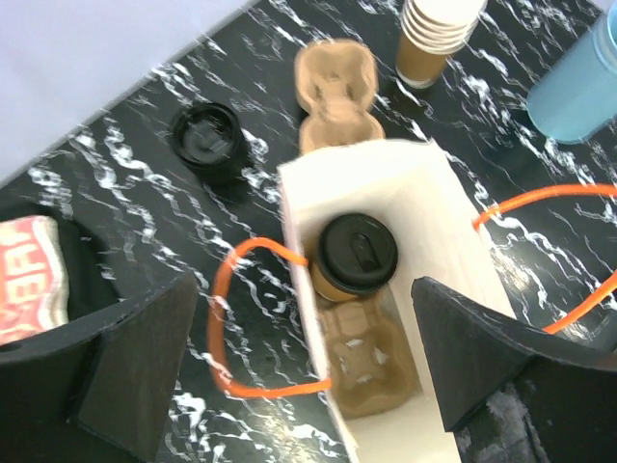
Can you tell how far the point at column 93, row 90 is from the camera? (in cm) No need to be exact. 52 centimetres.
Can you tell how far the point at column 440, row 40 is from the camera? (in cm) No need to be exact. 47 centimetres.
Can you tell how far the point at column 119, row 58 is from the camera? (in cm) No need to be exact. 51 centimetres.
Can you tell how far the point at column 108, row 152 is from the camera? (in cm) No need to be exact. 54 centimetres.
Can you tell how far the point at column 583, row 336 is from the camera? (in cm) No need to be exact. 48 centimetres.
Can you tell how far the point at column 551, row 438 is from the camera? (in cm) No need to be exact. 7 centimetres.
